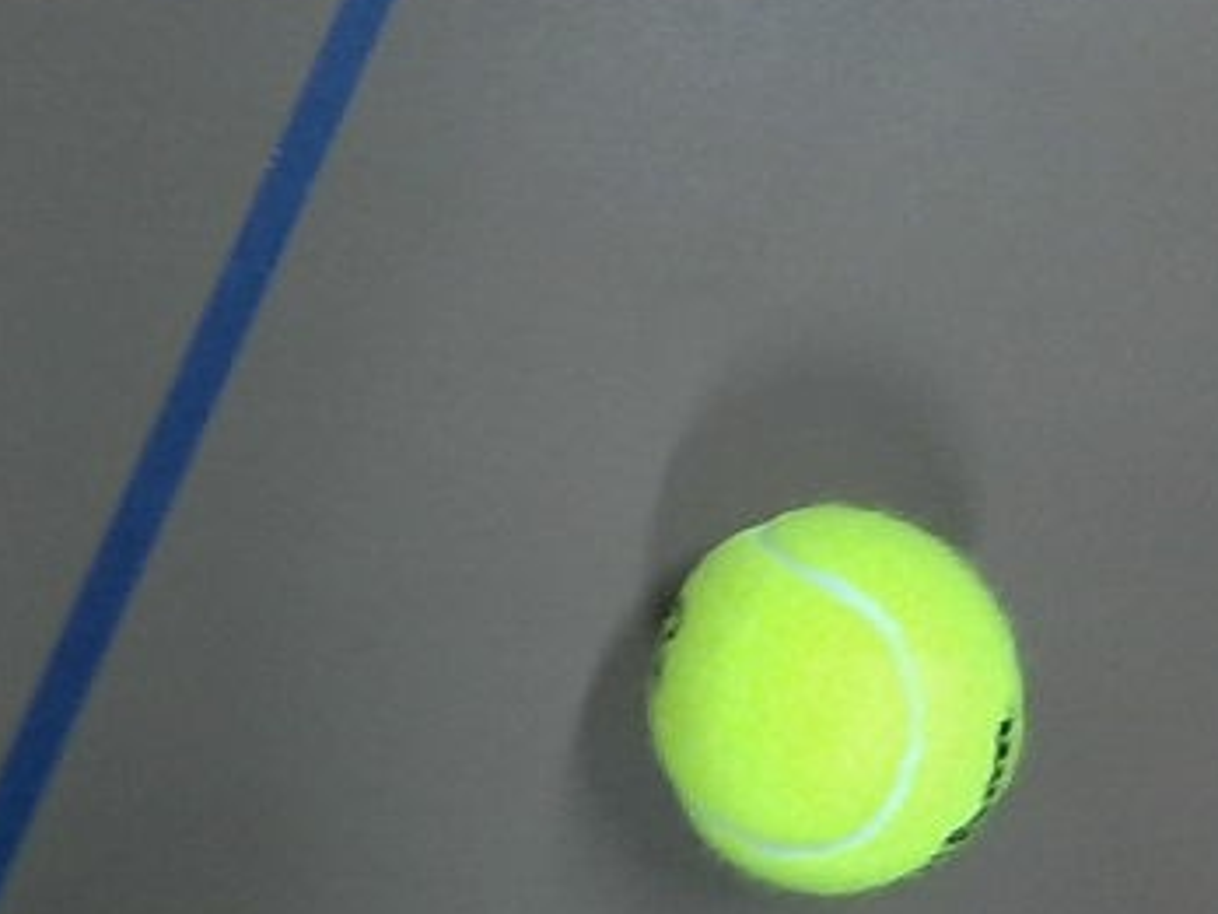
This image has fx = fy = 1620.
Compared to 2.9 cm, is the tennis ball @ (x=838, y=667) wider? yep
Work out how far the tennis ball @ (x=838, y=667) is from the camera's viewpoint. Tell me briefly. Its depth is about 28.9 cm.
